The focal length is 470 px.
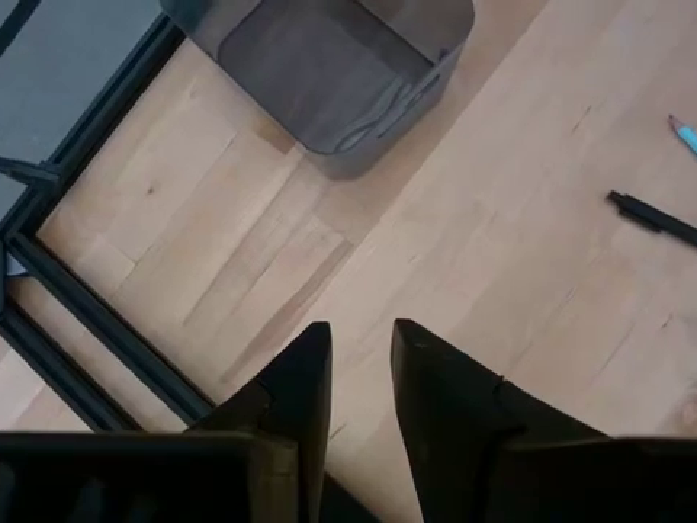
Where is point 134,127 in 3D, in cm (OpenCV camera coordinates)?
(-18.9, -11.8, 39.9)

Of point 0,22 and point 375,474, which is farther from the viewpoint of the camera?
point 0,22

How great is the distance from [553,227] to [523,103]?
0.318 feet

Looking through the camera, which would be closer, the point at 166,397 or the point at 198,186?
the point at 166,397

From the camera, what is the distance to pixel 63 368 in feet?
1.162

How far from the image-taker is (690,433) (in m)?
0.320

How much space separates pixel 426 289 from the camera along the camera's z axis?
35.3 cm

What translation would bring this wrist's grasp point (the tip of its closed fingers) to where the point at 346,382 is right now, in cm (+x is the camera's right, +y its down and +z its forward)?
(-0.3, 7.0, 23.9)

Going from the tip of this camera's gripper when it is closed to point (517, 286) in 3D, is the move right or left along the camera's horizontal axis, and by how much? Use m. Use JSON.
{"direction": "right", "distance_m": 0.119}

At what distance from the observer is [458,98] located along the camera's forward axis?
1.220ft

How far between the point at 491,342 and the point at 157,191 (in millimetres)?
292

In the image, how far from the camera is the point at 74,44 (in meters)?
1.442

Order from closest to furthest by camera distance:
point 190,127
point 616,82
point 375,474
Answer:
point 375,474, point 616,82, point 190,127

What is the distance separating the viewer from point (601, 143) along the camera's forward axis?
1.166 feet

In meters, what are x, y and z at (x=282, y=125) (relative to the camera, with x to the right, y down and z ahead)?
(-0.053, -0.106, 0.366)

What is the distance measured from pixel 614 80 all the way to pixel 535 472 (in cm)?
39.3

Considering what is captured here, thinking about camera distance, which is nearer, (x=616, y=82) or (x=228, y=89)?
(x=616, y=82)

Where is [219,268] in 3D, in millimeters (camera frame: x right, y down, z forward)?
(-104, 5, 372)

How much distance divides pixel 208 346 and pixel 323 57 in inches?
10.00

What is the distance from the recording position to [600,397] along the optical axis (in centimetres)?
33.0

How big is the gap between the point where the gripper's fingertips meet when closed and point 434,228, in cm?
26.1

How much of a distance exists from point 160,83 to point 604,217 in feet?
1.226

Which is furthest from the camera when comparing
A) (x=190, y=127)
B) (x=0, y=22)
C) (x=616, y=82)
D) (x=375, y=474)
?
(x=0, y=22)

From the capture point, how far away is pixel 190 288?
14.66 inches

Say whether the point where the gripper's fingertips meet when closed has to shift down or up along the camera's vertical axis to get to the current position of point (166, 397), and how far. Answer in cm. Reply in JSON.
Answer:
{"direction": "down", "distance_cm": 8.2}

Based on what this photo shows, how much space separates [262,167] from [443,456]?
34.0 centimetres

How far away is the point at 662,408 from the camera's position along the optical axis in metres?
0.324
